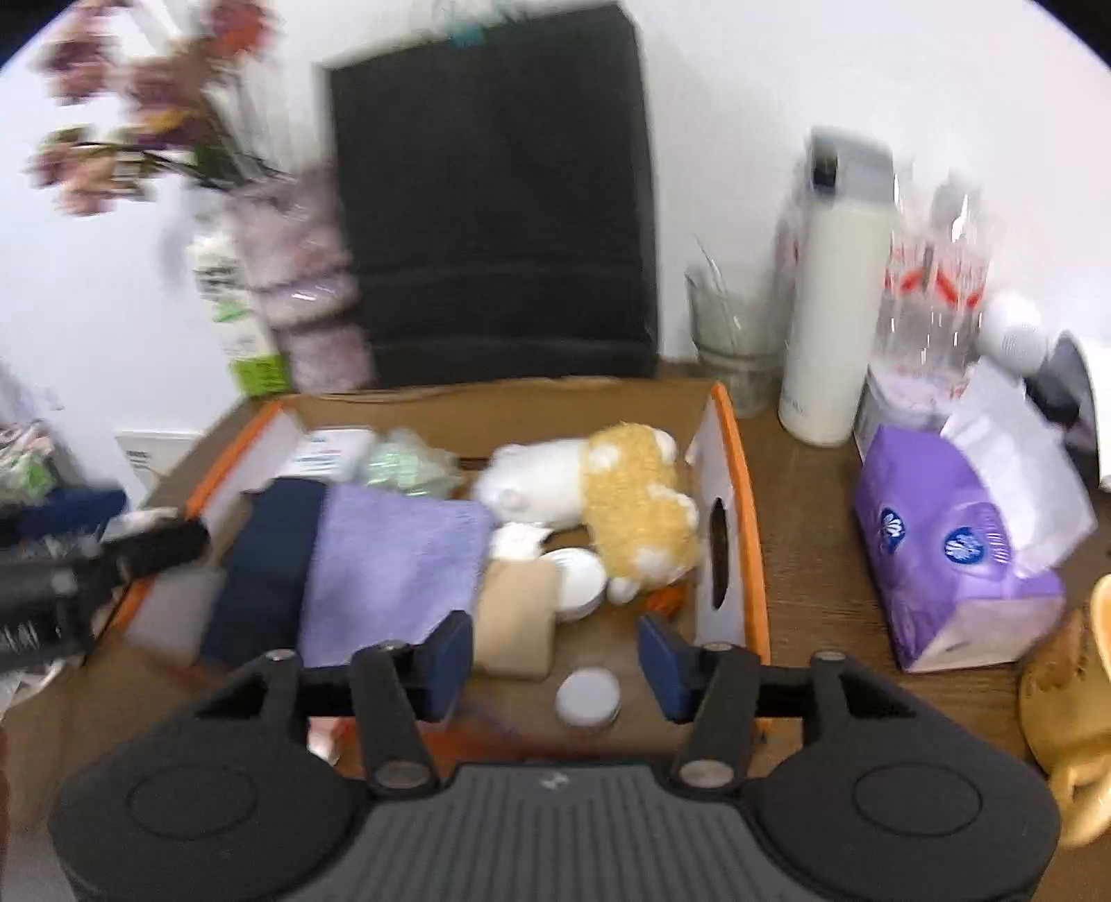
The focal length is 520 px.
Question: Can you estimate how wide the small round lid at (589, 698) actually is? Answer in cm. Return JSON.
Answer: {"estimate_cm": 3.1}

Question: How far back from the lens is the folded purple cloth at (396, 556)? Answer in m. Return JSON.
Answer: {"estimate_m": 0.274}

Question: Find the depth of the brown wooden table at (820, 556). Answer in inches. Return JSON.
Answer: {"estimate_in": 11.1}

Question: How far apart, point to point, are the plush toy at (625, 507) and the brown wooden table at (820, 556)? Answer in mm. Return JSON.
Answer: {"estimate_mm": 129}

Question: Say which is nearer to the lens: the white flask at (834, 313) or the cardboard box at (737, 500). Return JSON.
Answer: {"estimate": "cardboard box"}

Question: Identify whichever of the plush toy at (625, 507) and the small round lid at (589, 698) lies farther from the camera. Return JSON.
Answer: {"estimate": "plush toy"}

